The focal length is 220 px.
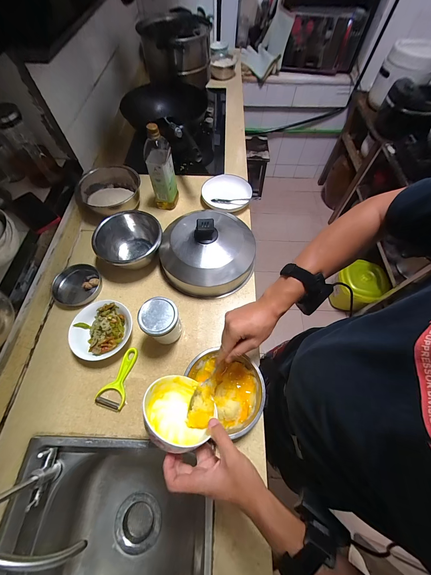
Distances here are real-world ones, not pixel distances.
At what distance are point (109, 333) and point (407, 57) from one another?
186.6cm

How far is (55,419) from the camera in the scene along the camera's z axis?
50.3cm

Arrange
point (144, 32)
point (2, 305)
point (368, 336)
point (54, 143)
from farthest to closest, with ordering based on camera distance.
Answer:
point (144, 32) > point (54, 143) > point (2, 305) > point (368, 336)

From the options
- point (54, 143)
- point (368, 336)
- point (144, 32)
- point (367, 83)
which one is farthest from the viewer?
point (367, 83)

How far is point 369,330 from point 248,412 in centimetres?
30.6

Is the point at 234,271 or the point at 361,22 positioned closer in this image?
the point at 234,271

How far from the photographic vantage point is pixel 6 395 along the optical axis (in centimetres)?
50.7

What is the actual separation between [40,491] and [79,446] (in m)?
0.084

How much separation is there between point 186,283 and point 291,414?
0.380m

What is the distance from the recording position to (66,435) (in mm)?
486

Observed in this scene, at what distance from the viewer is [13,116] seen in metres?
0.574

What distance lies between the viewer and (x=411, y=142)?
1.208 metres

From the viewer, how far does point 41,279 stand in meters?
0.616

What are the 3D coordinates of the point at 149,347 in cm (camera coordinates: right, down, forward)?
(-17.0, 15.5, 57.2)

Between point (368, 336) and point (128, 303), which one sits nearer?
point (368, 336)

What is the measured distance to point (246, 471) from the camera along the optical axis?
1.047 feet

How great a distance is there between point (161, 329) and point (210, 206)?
19.67 inches

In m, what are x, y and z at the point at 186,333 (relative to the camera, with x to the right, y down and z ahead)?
(-0.077, 0.123, 0.594)

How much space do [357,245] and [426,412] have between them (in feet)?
0.785

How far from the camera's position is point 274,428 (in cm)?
48.7

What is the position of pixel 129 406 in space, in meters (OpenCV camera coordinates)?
(-0.199, 0.274, 0.515)

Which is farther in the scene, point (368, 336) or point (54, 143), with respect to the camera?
point (54, 143)

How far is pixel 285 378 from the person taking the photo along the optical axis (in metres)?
0.446
